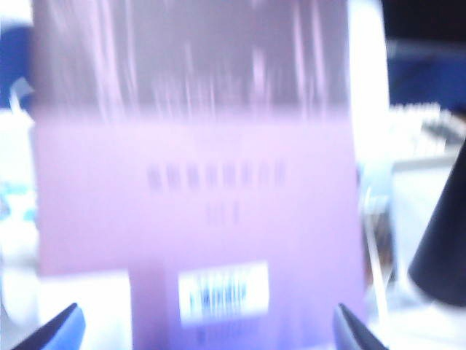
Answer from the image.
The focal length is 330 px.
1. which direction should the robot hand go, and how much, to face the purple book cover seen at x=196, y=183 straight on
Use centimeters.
left: 1.0; up: 0.4
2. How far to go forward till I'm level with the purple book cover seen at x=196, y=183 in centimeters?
6.3
